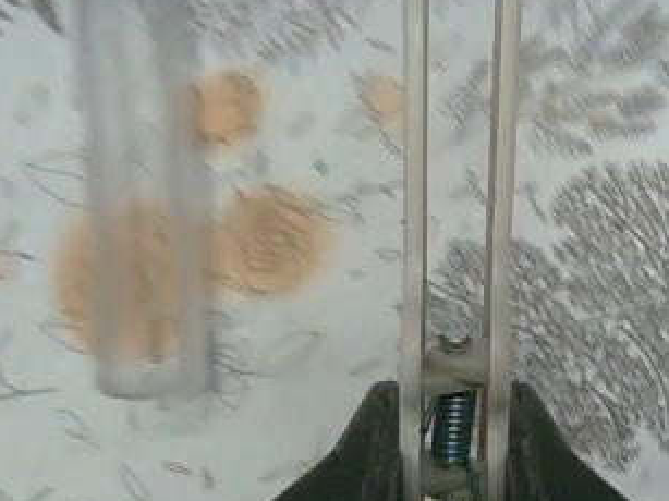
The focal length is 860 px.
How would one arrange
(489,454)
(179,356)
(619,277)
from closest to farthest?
(489,454) → (619,277) → (179,356)

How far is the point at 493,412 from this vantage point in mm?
117

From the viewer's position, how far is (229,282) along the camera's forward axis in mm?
246

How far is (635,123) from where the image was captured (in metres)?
0.224

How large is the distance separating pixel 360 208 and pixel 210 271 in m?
0.046

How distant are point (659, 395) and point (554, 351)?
0.031m

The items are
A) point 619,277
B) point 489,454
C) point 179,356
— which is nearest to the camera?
point 489,454

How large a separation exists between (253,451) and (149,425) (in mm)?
31

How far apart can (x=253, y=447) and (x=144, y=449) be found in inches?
1.24

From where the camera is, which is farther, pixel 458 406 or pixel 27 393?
pixel 27 393

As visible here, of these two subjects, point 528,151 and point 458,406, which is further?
point 528,151

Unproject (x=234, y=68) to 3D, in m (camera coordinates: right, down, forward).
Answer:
(-0.027, -0.050, 0.246)

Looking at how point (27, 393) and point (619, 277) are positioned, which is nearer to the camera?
point (619, 277)

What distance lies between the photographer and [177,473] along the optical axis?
0.249 meters

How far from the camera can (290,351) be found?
0.242 metres

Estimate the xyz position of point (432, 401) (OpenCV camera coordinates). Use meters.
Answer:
(0.015, 0.022, 0.125)

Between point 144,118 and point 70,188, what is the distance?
2.9cm

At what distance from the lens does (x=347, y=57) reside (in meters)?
0.240

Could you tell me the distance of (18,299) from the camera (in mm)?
258

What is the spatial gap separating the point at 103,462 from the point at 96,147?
89 mm

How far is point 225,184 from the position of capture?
0.808ft

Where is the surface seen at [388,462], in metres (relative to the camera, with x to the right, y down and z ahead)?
(0.007, 0.026, 0.105)

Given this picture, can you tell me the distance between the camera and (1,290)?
10.22 inches
